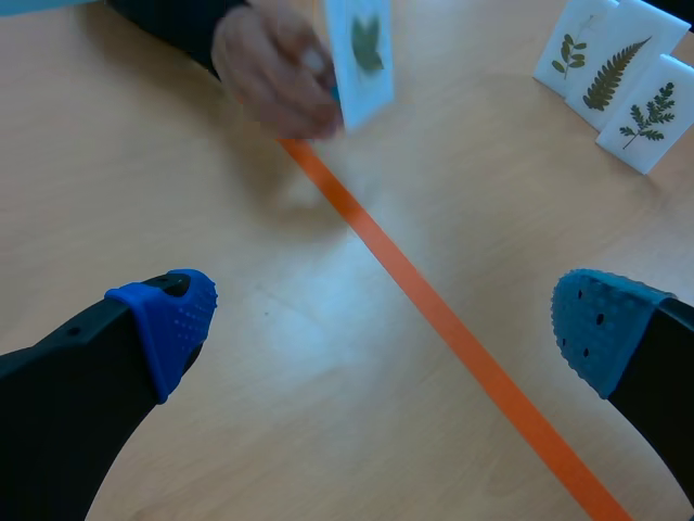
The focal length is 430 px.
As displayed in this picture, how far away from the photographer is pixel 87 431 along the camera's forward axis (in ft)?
0.239

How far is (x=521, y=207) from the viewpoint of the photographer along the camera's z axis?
347mm

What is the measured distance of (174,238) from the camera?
0.306 meters

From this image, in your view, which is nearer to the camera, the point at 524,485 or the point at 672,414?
the point at 672,414

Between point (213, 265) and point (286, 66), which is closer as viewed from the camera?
point (286, 66)

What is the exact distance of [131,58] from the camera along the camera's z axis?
1.322 ft

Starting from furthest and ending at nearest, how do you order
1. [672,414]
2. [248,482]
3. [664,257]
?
1. [664,257]
2. [248,482]
3. [672,414]

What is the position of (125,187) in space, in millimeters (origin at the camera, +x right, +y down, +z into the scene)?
(-173, -62, 325)

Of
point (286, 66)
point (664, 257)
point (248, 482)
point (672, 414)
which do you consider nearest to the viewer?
point (672, 414)

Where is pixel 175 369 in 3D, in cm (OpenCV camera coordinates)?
(-4.0, 2.3, 9.7)

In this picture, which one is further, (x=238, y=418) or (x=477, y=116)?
(x=477, y=116)

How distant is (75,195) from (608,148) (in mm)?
455

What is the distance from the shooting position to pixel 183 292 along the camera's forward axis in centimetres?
9.7

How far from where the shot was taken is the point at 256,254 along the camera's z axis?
0.999ft

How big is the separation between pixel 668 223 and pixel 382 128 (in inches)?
9.96

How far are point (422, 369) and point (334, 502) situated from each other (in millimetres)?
93

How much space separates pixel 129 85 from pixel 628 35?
0.453 m

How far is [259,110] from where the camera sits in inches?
11.10

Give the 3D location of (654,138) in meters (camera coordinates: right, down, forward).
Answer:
(0.275, -0.118, 0.382)

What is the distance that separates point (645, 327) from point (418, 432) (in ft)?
0.628

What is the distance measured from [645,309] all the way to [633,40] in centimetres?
41.4

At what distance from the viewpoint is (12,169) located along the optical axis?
324 millimetres

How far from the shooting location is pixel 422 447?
0.247m
